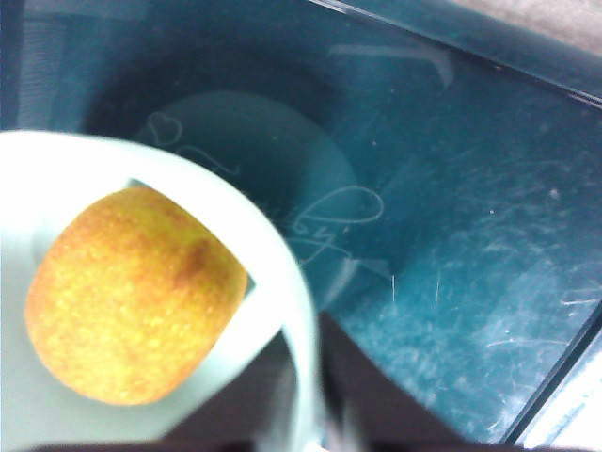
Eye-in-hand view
the orange-brown fruit seen at x=132, y=297 ↔ the black plate seen at x=451, y=235 distance:
9.6 cm
the spot at x=563, y=344 to the spot at x=558, y=394 dist:
2.0 cm
the orange-brown fruit seen at x=132, y=297 range from camera:
11.0 cm
the black plate seen at x=451, y=235 distance to camera:
13.6 cm
less depth (the spot at x=326, y=333 vs the spot at x=231, y=315):
the spot at x=326, y=333
viewer distance to the spot at x=297, y=40:
12.4 cm
the spot at x=558, y=394 camera distance:
14.7 cm
